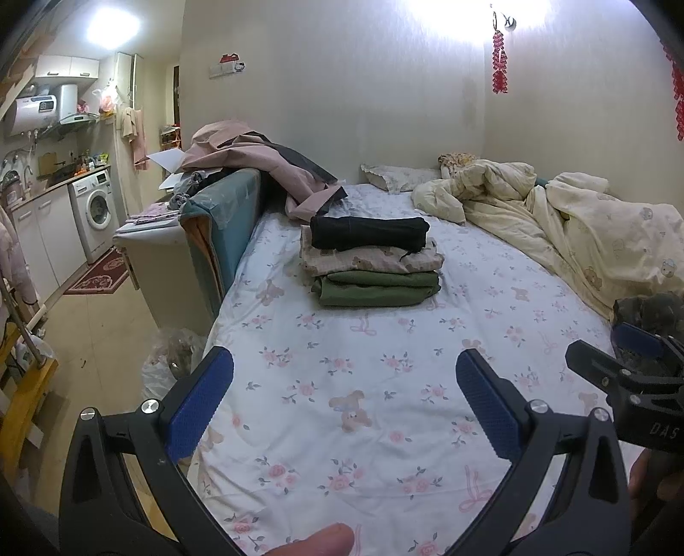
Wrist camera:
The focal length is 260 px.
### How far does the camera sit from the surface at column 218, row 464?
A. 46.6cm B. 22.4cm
B

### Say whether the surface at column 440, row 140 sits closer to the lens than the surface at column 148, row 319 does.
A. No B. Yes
A

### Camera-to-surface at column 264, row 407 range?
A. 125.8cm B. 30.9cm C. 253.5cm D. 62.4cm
B

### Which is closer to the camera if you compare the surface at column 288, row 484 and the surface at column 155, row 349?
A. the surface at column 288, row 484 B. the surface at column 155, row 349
A

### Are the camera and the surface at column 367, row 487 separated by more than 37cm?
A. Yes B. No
B

